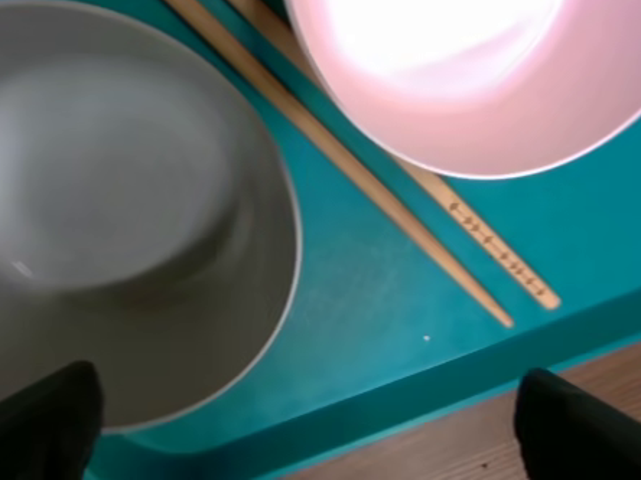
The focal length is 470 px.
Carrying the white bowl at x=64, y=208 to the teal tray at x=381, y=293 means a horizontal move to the right in the frame.
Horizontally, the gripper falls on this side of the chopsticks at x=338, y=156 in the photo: left
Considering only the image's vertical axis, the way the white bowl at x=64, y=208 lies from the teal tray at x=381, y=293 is up.
